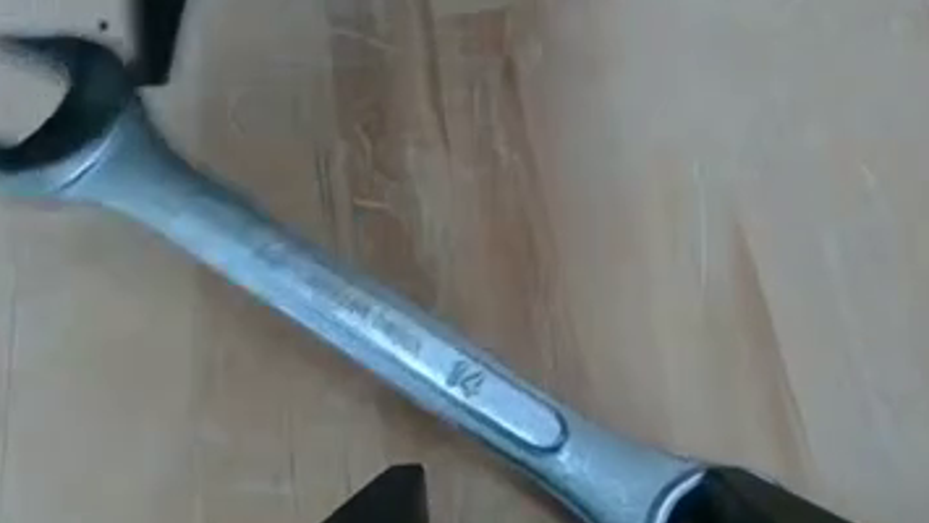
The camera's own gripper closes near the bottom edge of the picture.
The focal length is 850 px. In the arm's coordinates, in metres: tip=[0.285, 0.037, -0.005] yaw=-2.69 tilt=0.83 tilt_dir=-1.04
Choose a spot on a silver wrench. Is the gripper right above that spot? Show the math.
Silver wrench: at (385, 333)
Where the gripper would land: (573, 507)
Gap right in the image ≈ -0.024 m
Gap up in the image ≈ 0.023 m
Image right, in the arm's axes = (cos(yaw), sin(yaw)) = (cos(-2.69), sin(-2.69)) = (-0.900, -0.436)
Image up, in the arm's axes = (-sin(yaw), cos(yaw)) = (0.436, -0.900)
Move = gap right × image right + gap up × image up = -0.024 × (-0.900, -0.436) + 0.023 × (0.436, -0.900) = (0.032, -0.010) m
Goal = tip + move = (0.285, 0.037) + (0.032, -0.010) = (0.317, 0.027) m
Distance to move = √(0.032² + (-0.010)²) = 0.034 m
Lined up (within 0.02 m)? 0.034 ≥ 0.02, so no
